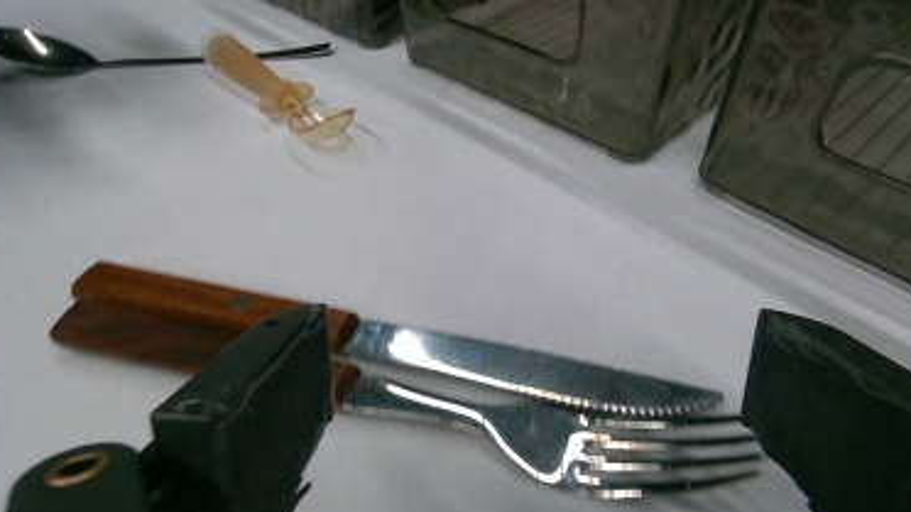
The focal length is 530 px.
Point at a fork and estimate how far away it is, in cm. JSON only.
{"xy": [606, 459], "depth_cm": 13.5}
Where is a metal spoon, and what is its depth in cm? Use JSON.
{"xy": [47, 55], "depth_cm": 28.8}
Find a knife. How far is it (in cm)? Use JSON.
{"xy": [118, 290], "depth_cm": 16.8}
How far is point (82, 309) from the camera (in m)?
0.164
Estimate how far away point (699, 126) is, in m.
0.234
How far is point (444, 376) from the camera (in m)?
0.151
